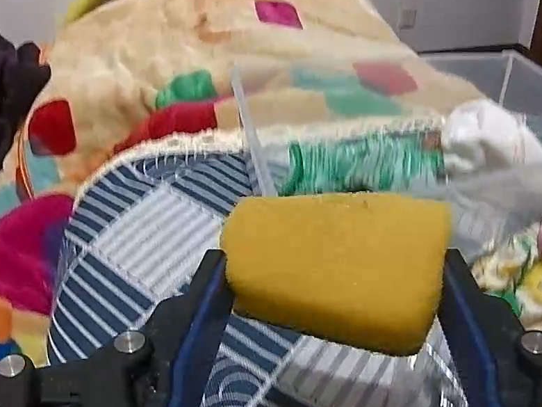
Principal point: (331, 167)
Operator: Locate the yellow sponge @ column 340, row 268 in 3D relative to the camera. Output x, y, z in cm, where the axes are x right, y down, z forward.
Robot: (0.1, 2.8, 9.9)
